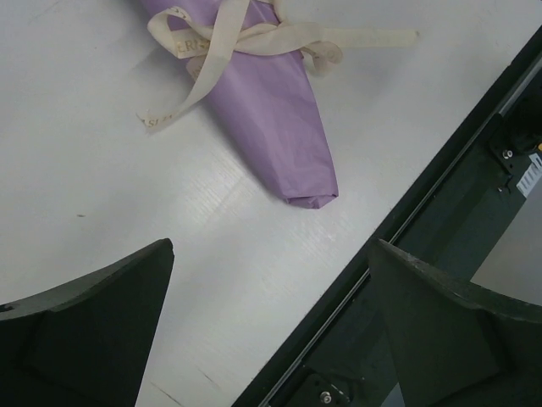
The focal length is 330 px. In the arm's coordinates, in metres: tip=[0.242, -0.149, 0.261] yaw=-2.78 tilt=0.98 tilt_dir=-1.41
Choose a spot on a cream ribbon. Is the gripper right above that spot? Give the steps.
Cream ribbon: pixel (266, 38)
Where the gripper would land: (209, 236)
Offset right in the image ≈ 0.046 m
Offset up in the image ≈ 0.203 m
Image right, in the arm's axes = (cos(yaw), sin(yaw)) = (cos(-2.78), sin(-2.78)) = (-0.935, -0.354)
Image up, in the arm's axes = (-sin(yaw), cos(yaw)) = (0.354, -0.935)
Move = offset right * image right + offset up * image up = 0.046 * (-0.935, -0.354) + 0.203 * (0.354, -0.935) = (0.029, -0.206) m
Target = tip + move = (0.242, -0.149) + (0.029, -0.206) = (0.271, -0.355) m
Length of the move = sqrt(0.029^2 + (-0.206)^2) = 0.208 m
Lined up (within 0.02 m)? 0.208 >= 0.02, so no
